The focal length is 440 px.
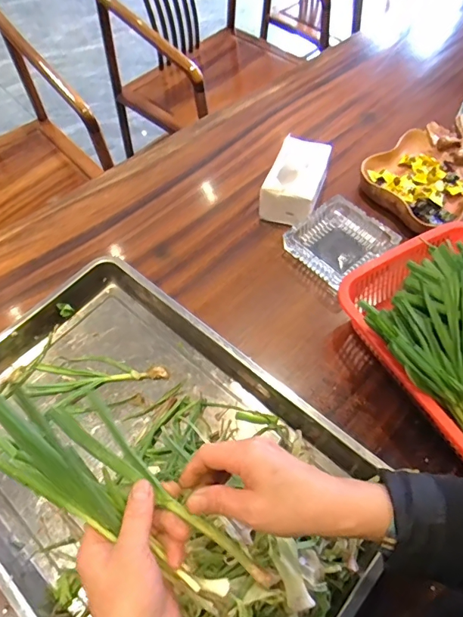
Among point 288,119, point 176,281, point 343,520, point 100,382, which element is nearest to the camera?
point 343,520

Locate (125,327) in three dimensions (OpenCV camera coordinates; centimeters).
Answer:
(-17.0, 3.1, 71.1)

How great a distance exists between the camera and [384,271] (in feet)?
2.25

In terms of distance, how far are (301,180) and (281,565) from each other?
588 millimetres

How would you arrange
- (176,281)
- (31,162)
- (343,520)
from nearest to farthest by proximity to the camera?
(343,520) < (176,281) < (31,162)

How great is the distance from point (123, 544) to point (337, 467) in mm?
349

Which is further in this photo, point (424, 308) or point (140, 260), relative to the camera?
point (140, 260)

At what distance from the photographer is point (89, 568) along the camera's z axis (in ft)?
0.99

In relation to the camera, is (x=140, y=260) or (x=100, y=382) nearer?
(x=100, y=382)

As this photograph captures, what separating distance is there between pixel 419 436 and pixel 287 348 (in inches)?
8.81

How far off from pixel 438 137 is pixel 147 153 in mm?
604

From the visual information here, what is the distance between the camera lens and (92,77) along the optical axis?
86.89 inches

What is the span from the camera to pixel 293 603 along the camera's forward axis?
426 millimetres

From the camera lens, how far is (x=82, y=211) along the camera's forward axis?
0.88 metres

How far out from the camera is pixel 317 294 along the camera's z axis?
29.42 inches

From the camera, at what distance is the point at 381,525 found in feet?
1.01

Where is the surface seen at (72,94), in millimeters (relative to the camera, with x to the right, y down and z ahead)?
(-421, -565, 1166)

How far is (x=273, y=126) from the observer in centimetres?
98.5

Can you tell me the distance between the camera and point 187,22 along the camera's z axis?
1591 millimetres

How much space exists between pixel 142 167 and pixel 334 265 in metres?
0.47

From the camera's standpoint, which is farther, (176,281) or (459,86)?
(459,86)

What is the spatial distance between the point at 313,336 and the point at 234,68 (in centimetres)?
163.0

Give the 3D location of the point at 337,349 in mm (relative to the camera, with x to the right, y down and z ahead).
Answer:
(167, 65, 693)
